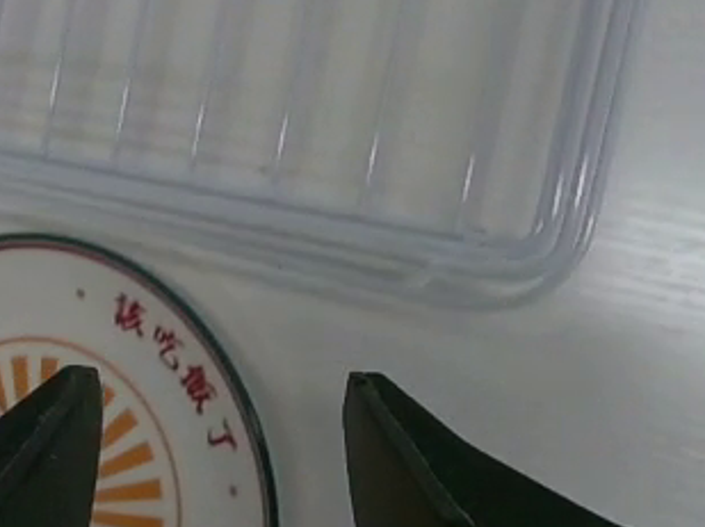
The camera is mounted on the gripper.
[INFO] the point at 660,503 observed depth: 0.27 metres
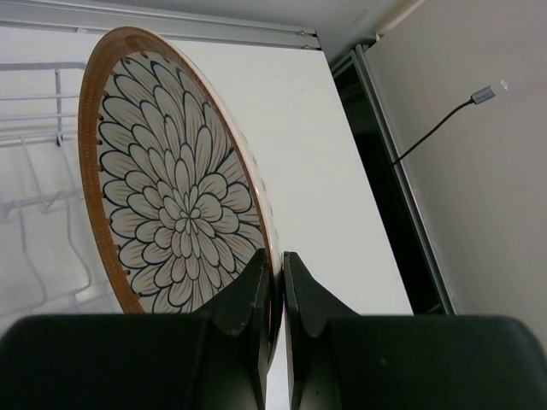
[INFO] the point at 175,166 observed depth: 0.20 metres
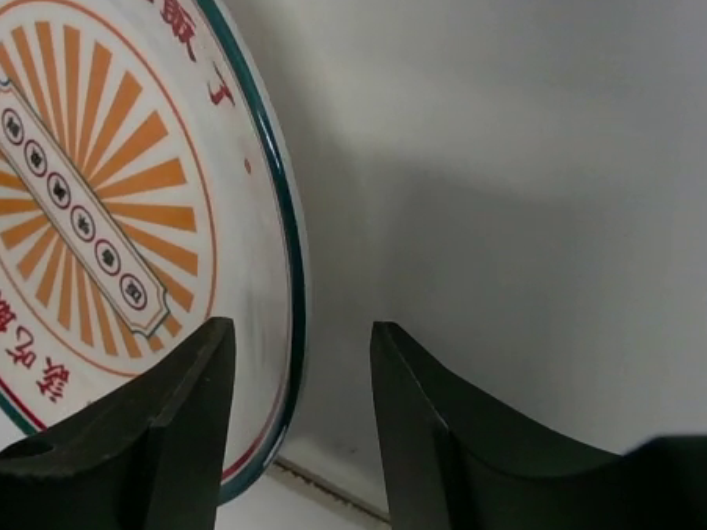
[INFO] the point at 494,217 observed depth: 0.13 metres
